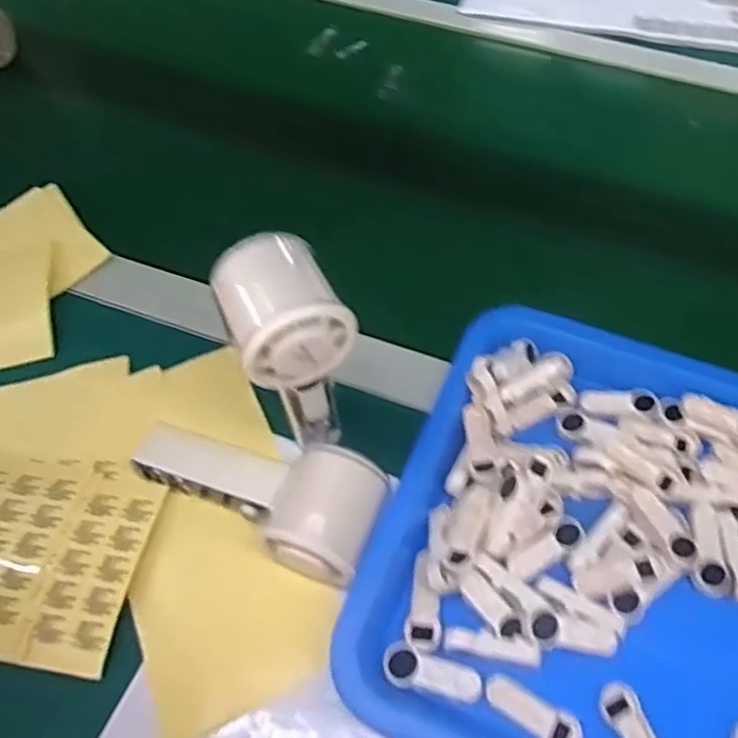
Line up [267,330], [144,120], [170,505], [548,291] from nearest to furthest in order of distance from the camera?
[267,330], [170,505], [144,120], [548,291]

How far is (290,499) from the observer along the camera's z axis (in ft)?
1.242

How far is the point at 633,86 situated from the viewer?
636mm

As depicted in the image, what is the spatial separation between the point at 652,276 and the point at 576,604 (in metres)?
0.432

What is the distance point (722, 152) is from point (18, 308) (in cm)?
64.8

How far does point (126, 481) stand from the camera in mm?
433

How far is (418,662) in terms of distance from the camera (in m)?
0.357

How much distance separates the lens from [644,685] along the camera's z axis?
349mm

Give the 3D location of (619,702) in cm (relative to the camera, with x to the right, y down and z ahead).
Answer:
(13.0, 17.1, 34.9)

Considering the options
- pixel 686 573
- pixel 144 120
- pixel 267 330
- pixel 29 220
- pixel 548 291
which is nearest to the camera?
pixel 267 330

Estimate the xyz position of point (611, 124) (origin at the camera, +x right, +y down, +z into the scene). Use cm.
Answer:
(24.8, -25.0, 64.9)

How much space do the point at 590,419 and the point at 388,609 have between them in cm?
17.0

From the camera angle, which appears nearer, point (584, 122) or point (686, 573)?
point (686, 573)

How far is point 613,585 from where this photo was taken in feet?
1.210

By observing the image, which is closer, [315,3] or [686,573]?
[686,573]

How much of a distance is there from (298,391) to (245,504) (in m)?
0.074

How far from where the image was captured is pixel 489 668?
356mm

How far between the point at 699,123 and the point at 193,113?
501 mm

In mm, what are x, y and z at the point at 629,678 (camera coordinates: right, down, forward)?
(137, 160, 351)

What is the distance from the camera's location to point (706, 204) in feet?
2.146

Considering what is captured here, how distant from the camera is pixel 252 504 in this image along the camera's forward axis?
0.398 m

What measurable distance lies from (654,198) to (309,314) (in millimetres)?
500

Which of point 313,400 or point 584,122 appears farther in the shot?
point 584,122
